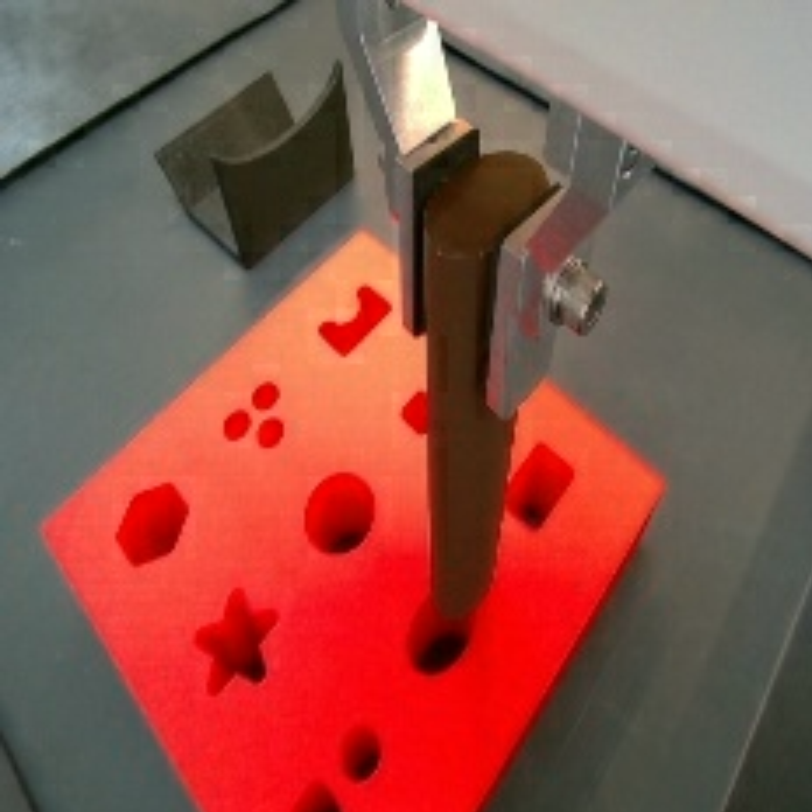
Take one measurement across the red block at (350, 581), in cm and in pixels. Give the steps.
True span ~ 22.9 cm
Edge pixels: (172, 403), (516, 747)
Span in the image = sqrt((516 - 172)**2 + (747 - 403)**2) = 486 px
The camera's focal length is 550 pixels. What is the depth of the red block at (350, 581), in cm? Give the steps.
Depth = focal length * true span / span in the image = 550 * 22.9 / 486 = 25.9 cm
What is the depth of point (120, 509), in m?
0.28
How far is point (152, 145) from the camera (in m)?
0.50
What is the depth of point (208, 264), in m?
0.43
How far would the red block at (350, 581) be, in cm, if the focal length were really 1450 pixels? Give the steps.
Depth = focal length * true span / span in the image = 1450 * 22.9 / 486 = 68.3 cm
